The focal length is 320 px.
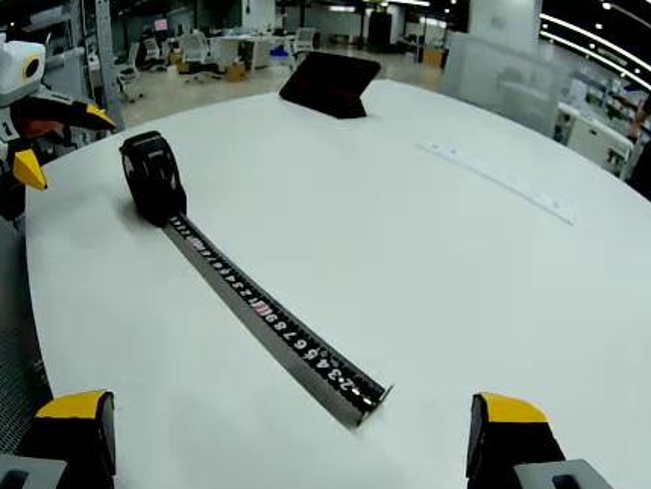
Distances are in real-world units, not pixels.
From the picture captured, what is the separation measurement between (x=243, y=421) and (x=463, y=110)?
90.6 centimetres

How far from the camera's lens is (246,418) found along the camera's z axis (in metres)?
0.164

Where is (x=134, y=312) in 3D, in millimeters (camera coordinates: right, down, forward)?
(-143, 53, 209)

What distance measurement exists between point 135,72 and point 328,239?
5.452 m

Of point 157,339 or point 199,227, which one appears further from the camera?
point 199,227

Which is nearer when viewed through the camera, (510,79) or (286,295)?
(286,295)

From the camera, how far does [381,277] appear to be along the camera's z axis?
0.872 ft

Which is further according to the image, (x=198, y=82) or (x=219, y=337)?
(x=198, y=82)

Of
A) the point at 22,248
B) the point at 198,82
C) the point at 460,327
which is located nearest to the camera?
the point at 460,327

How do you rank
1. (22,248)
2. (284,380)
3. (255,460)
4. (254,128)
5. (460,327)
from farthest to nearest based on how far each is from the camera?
(254,128) > (22,248) > (460,327) > (284,380) > (255,460)

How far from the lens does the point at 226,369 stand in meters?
0.187

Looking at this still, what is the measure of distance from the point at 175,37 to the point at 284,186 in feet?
20.640

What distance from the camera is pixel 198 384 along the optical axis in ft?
0.575

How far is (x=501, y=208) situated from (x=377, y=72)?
0.369 meters

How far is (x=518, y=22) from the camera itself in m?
3.260

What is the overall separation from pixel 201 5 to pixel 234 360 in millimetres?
6813

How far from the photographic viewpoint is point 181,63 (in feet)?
13.698

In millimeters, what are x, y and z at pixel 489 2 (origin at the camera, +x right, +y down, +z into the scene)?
(2654, -3648, 3410)

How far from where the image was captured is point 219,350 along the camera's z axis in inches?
7.78

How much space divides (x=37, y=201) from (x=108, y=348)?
31.9cm

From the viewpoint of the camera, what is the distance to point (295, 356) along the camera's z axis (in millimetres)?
190

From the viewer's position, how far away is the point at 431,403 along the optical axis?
7.16 inches

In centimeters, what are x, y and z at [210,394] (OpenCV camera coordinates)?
(-6.8, 9.2, 17.2)
